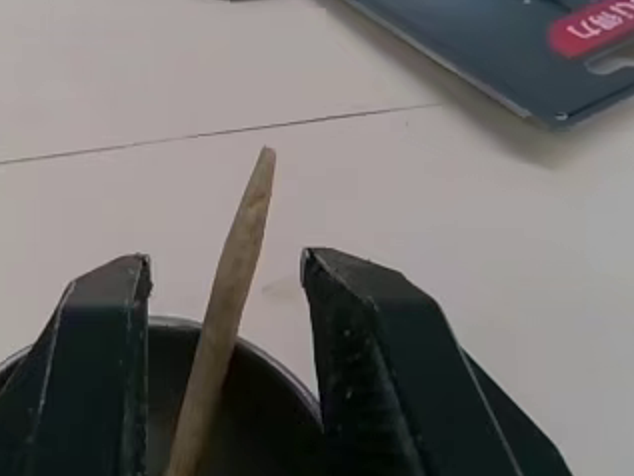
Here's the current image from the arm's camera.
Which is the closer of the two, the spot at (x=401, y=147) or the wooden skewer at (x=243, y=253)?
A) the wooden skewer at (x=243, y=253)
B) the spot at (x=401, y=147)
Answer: A)
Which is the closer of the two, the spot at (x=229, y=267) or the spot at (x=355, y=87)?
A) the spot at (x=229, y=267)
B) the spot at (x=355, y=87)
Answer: A)
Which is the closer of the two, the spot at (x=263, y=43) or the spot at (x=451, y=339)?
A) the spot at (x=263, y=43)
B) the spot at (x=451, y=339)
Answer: B)
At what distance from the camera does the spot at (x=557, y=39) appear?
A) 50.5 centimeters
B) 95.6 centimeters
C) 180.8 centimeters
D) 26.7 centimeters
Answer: D)
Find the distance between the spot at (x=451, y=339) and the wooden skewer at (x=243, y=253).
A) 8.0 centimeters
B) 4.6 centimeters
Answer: B)
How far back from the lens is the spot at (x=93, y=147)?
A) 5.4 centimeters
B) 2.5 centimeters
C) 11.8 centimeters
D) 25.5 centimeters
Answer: D)
